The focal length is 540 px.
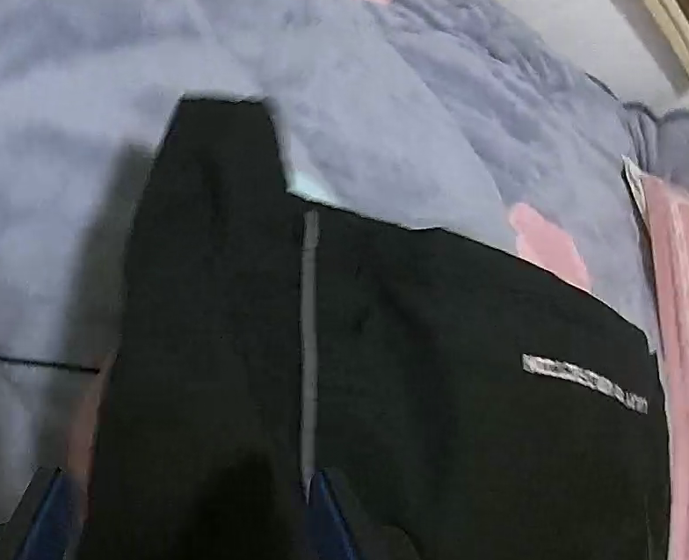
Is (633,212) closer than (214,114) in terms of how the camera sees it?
No

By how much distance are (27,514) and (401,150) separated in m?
0.384

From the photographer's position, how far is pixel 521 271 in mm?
297

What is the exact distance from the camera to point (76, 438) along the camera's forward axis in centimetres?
17.9

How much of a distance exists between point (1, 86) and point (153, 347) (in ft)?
0.521

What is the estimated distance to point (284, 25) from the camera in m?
0.389

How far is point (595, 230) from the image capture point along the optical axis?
0.666 m

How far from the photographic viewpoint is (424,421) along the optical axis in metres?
0.216

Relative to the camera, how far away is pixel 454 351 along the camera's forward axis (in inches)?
9.35

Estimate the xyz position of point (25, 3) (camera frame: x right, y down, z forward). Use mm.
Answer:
(-162, -160, 232)

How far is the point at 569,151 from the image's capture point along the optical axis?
2.337 ft

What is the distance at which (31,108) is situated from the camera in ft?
0.707

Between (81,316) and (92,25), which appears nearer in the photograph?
(81,316)

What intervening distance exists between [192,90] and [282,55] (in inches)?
4.10

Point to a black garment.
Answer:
[471,440]

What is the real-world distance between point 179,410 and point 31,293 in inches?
3.52

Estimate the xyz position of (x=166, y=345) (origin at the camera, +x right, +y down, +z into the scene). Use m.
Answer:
(-0.056, 0.021, 0.165)
